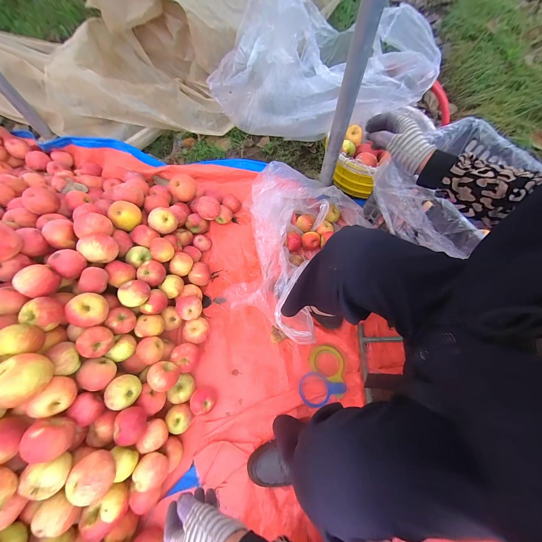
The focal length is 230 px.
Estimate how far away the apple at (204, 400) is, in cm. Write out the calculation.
Edges: (203, 386), (203, 414)
True size: about 7.8 cm
Size in the image = 414 - 386 = 28 px
Distance from the camera = focal length * true size / size in the image = 230 * 7.8 / 28 = 64.1 cm
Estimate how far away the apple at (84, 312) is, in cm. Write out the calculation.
Edges: (64, 310), (109, 310)
True size: about 10.2 cm
Size in the image = 109 - 64 = 45 px
Distance from the camera = focal length * true size / size in the image = 230 * 10.2 / 45 = 52.1 cm
